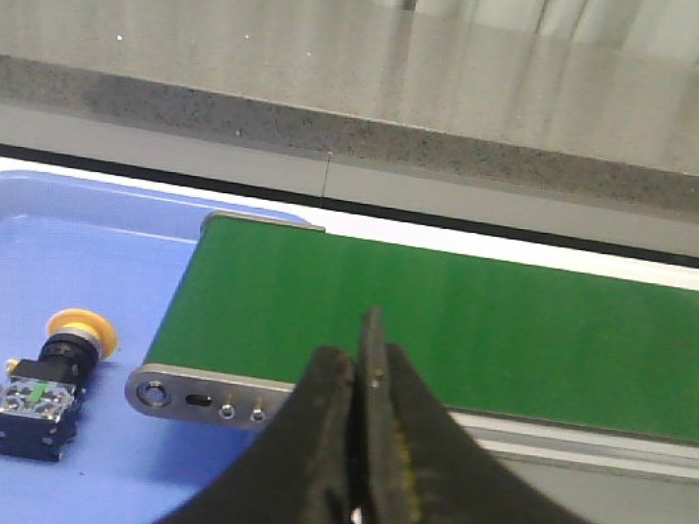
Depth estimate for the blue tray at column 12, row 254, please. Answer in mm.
461
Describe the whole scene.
A flat green surface with metal edging, like a conveyor belt, stretches to the right over a blue base. At the left is a small black device with a round yellow-orange part, and behind everything is a speckled grey stone ledge or countertop. The blurred dark tips of a gripper are at the bottom.
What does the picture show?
A long green surface with a metal frame, like a conveyor belt, sits on a blue base in front of a speckled stone slab, with a blurry dark gripper in the foreground.
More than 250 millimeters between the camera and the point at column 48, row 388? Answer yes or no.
Yes
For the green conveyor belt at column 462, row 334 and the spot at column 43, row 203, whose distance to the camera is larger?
spot at column 43, row 203
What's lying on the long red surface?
The long flat surface is green, not red, and nothing is lying on it.
